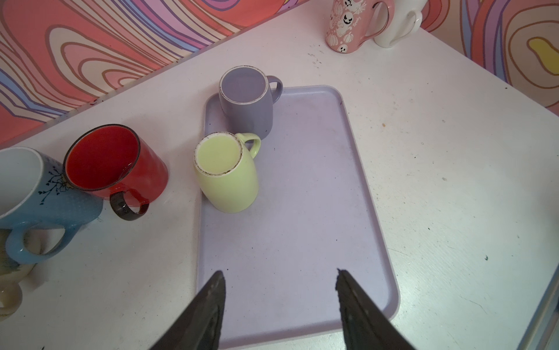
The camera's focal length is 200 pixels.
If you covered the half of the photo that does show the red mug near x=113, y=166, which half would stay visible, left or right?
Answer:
right
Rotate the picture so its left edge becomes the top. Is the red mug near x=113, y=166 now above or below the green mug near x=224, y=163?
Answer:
above
